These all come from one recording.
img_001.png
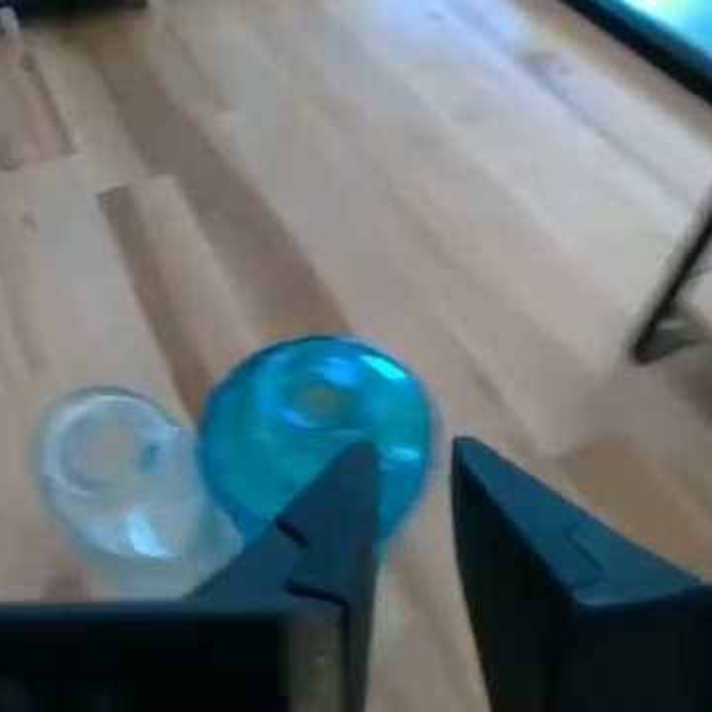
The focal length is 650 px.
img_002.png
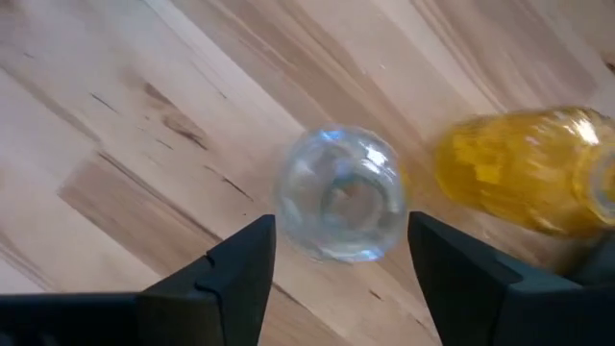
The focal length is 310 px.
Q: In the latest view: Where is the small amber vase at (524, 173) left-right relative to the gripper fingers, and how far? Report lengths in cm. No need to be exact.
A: Right 8 cm.
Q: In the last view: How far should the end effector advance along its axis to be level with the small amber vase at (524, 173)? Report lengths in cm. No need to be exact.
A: 3 cm.
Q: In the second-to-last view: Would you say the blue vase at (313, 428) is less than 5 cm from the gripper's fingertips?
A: No.
